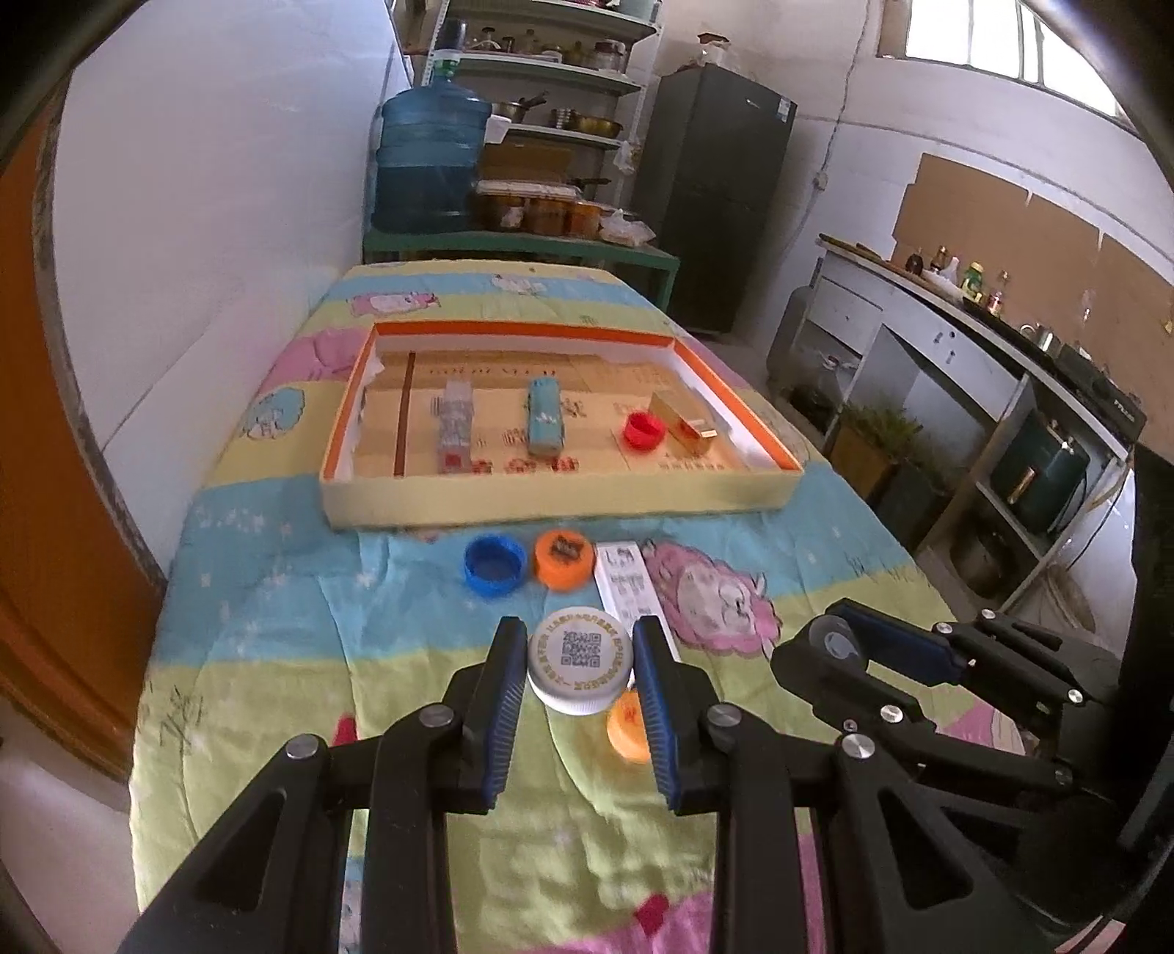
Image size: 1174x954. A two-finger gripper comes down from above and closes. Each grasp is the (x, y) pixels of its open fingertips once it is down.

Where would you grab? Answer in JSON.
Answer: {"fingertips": [[513, 419], [572, 425]]}

